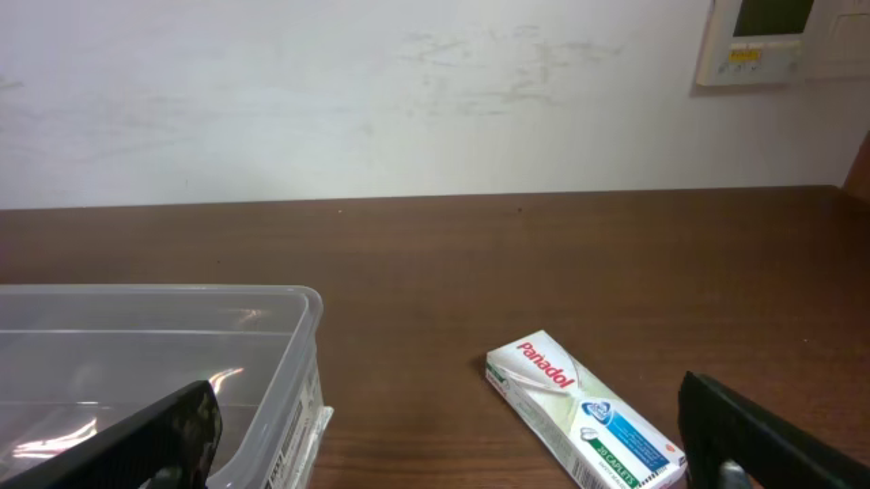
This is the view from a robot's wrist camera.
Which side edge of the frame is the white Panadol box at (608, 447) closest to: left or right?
right
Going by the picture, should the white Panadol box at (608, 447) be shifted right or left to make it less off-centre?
left
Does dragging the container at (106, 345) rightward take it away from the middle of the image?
no
